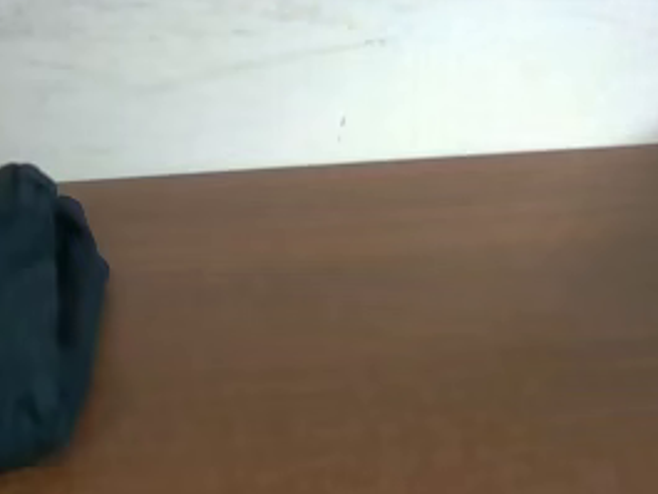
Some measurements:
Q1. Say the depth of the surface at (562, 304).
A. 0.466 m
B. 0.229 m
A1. A. 0.466 m

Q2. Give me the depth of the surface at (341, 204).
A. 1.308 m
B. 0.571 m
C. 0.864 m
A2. B. 0.571 m

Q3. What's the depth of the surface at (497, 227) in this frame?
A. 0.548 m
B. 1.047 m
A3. A. 0.548 m

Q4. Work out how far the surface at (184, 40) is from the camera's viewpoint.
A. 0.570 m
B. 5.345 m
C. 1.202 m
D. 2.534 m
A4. A. 0.570 m

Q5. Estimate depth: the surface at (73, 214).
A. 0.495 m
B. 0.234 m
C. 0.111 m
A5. A. 0.495 m

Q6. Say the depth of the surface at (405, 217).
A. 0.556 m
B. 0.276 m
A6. A. 0.556 m

